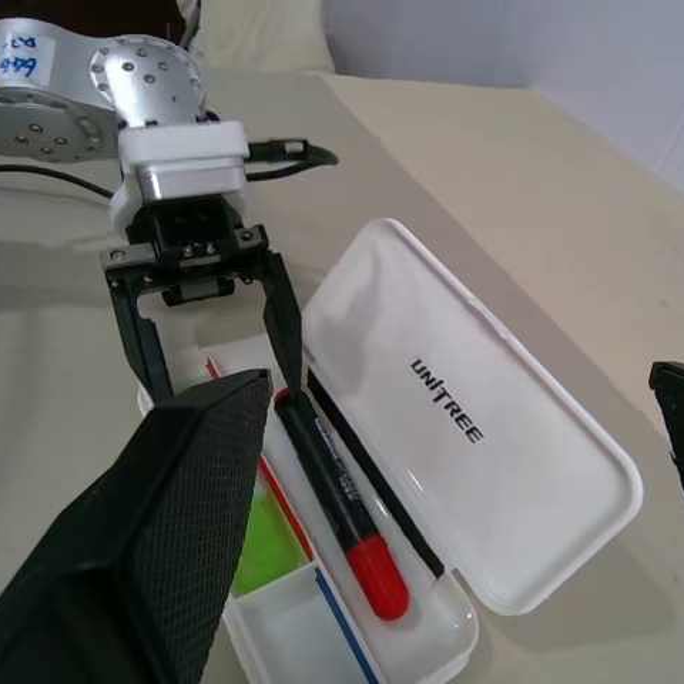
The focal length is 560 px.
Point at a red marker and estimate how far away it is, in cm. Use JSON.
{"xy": [358, 535], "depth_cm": 25.5}
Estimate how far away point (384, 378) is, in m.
0.294
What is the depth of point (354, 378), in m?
0.305
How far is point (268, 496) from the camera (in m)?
0.266
